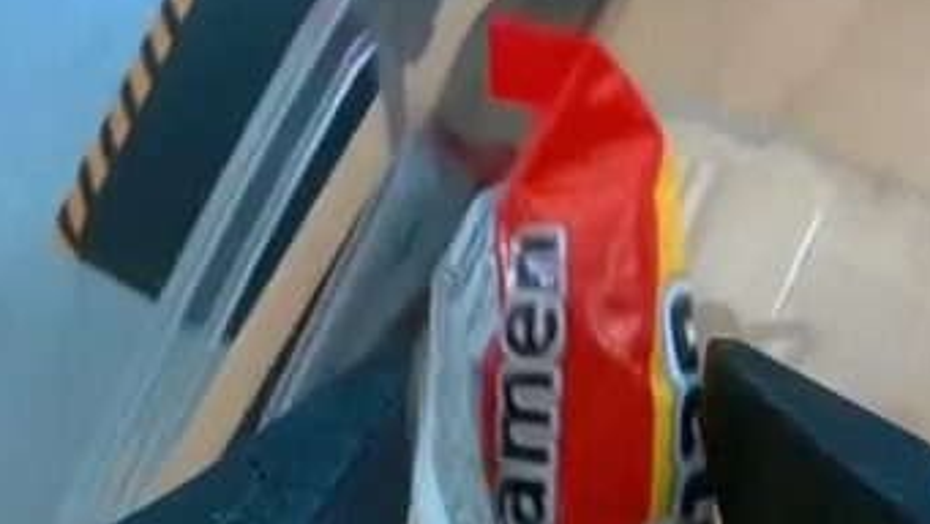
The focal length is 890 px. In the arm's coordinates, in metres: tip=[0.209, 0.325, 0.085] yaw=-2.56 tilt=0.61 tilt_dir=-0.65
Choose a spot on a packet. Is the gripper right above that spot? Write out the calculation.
Packet: at (565, 508)
Where the gripper would land: (555, 372)
Offset right in the picture ≈ 0.002 m
Offset up in the picture ≈ -0.015 m
Picture right, in the arm's axes = (cos(yaw), sin(yaw)) = (cos(-2.56), sin(-2.56)) = (-0.836, -0.549)
Picture up, in the arm's axes = (-sin(yaw), cos(yaw)) = (0.549, -0.836)
Move = offset right × picture right + offset up × picture up = 0.002 × (-0.836, -0.549) + (-0.015) × (0.549, -0.836) = (-0.010, 0.011) m
Goal = tip + move = (0.209, 0.325) + (-0.010, 0.011) = (0.199, 0.336) m
Length of the move = √((-0.010)² + 0.011²) = 0.015 m
Lined up (within 0.02 m)? 0.015 < 0.02, so yes
